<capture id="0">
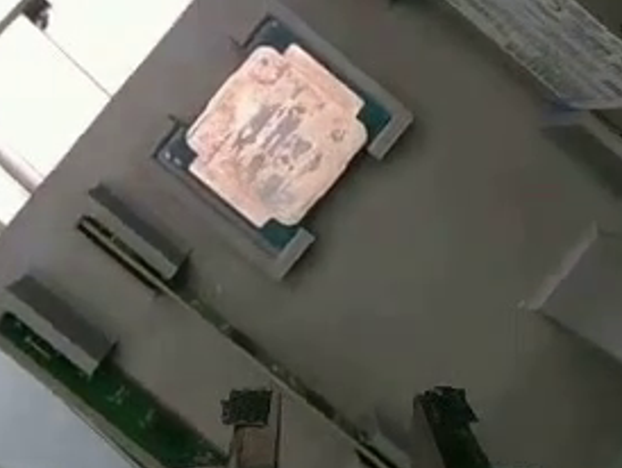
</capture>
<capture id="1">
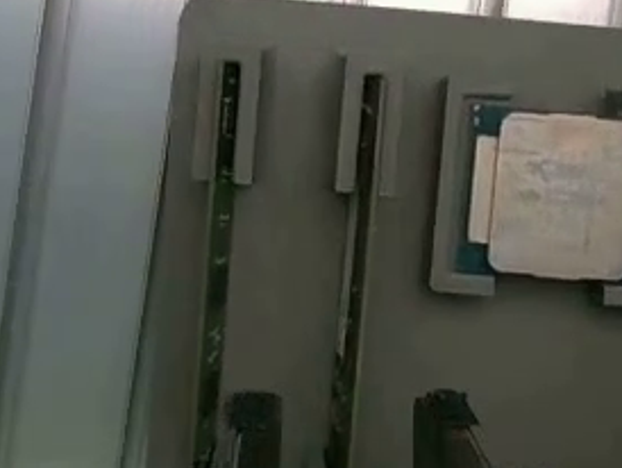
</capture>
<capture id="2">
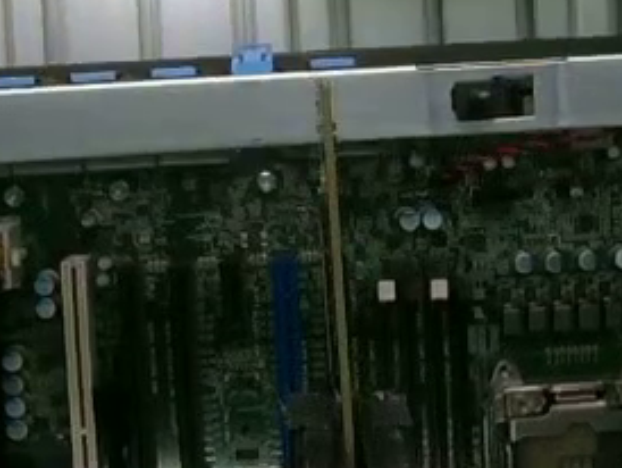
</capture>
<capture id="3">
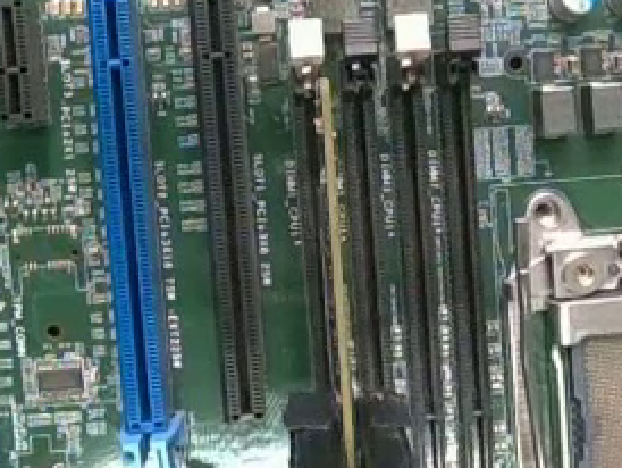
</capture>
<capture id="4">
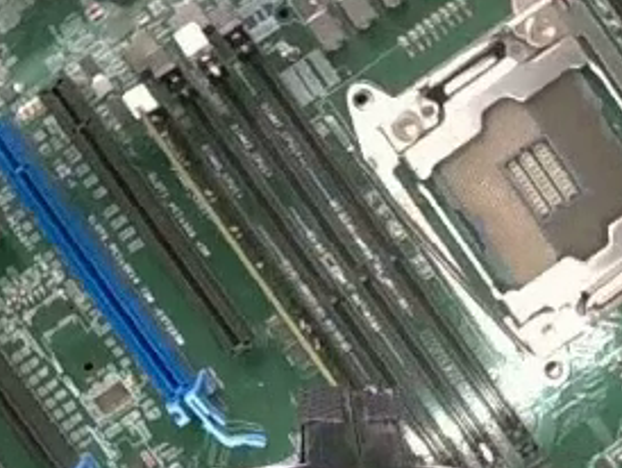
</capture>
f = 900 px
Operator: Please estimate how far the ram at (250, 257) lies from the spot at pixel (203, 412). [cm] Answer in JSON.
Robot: {"result_cm": 4.3}
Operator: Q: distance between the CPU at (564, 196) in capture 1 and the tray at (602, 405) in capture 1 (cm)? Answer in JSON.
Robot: {"result_cm": 6.4}
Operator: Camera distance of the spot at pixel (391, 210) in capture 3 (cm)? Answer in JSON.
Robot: {"result_cm": 19.0}
